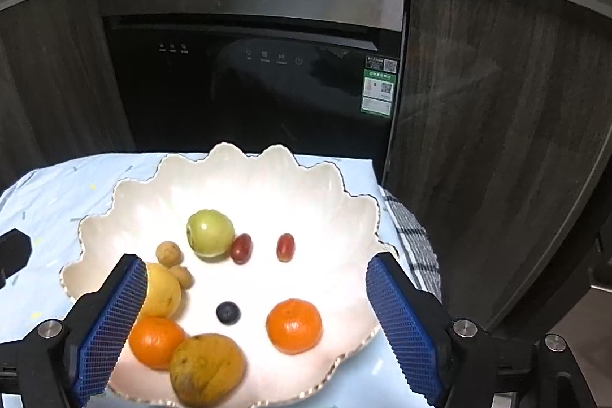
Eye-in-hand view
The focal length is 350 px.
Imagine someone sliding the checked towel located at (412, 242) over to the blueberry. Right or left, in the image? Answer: Left
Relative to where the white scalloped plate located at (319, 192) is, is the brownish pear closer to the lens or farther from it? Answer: Closer
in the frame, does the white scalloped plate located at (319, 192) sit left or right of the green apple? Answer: Right
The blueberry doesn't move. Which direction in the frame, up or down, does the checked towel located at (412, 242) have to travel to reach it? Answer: Down
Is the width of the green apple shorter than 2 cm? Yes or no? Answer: No
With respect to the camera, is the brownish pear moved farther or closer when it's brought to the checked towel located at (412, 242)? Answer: Farther
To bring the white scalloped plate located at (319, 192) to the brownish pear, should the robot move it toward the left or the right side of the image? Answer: Left
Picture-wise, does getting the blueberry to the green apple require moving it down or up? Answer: Up
